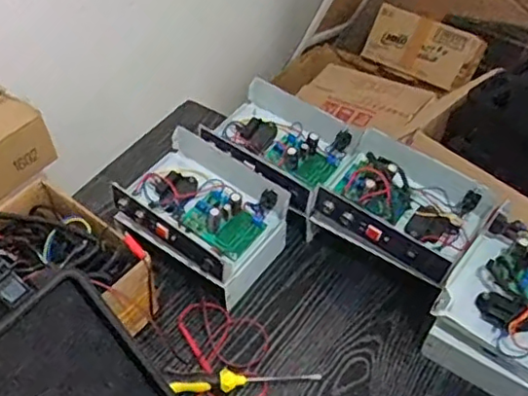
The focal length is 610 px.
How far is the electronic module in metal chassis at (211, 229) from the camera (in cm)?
87.1
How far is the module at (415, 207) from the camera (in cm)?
85.5
